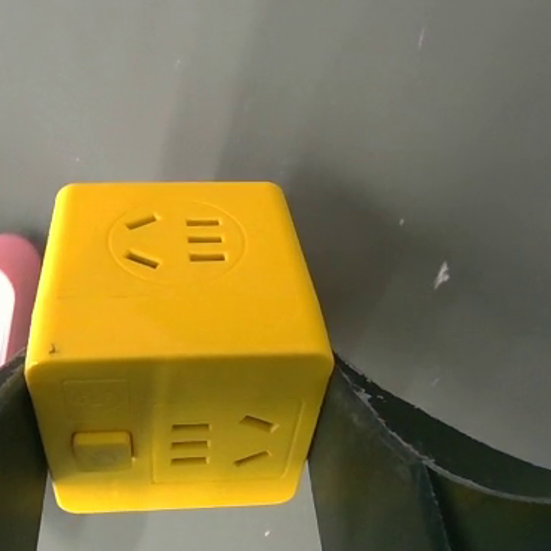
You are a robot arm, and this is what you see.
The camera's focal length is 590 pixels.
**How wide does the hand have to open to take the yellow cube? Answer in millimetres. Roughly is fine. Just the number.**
57

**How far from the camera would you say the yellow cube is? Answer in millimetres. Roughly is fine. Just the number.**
106

